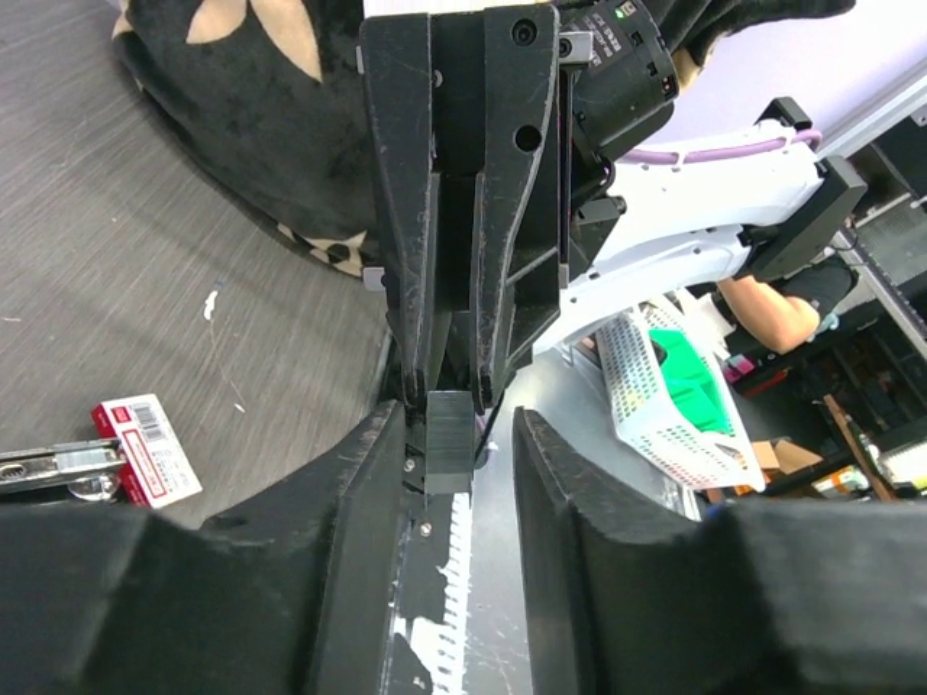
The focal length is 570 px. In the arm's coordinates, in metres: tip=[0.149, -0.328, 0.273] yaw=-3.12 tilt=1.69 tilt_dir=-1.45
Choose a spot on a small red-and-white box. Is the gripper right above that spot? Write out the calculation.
Small red-and-white box: pixel (160, 477)
Going straight down, the gripper lands at: (455, 414)
Error right in the picture ~ -0.030 m
Error up in the picture ~ 0.092 m, ignoring height (the point only appears below the landing spot because of the viewpoint)
Picture right, in the arm's axes = (cos(yaw), sin(yaw)) = (cos(-3.12), sin(-3.12)) = (-1.000, -0.022)
Picture up, in the arm's axes = (-sin(yaw), cos(yaw)) = (0.022, -1.000)
Move = error right * picture right + error up * picture up = -0.030 * (-1.000, -0.022) + 0.092 * (0.022, -1.000) = (0.032, -0.091) m
New position = tip + move = (0.149, -0.328) + (0.032, -0.091) = (0.181, -0.419) m
Length of the move = sqrt(0.032**2 + (-0.091)**2) = 0.096 m
Lined up (within 0.02 m)? 0.096 >= 0.02, so no
